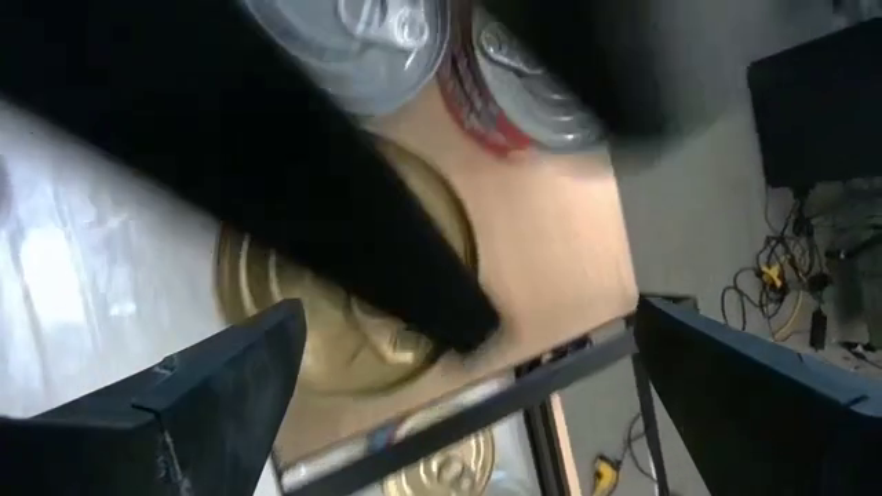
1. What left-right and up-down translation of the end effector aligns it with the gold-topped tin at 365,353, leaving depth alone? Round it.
Left: 4 cm, then down: 4 cm
